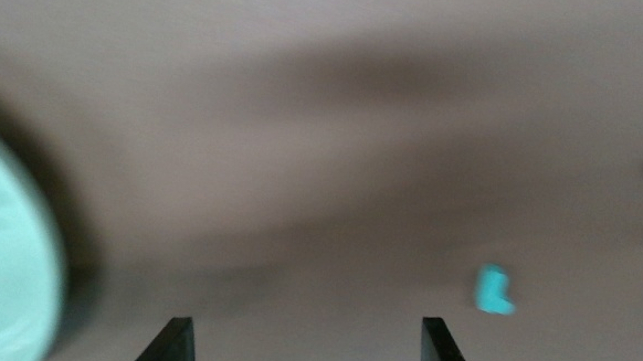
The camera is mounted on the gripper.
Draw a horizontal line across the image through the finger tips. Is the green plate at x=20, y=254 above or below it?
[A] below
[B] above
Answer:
B
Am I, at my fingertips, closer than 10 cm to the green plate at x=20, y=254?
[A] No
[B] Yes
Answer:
A
